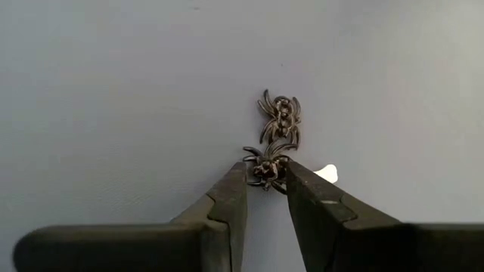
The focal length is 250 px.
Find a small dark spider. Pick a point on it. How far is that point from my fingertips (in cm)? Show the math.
Where the fingertips would meet: at (265, 177), depth ≈ 10.9 cm
Small dark spider: at (269, 170), depth ≈ 11.3 cm
Forward = object depth - fingertip depth = 11.3 - 10.9 = 0.4 cm
Right of the fingertips ≈ 0.2 cm
Down from the fingertips ≈ -0.3 cm
Distance = sqrt(forward^2 + right^2 + down^2) = sqrt(0.4^2 + 0.2^2 + (-0.3)^2) = 0.5 cm
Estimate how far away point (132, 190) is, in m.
0.094
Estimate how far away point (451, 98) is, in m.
0.201
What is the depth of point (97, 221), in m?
0.087
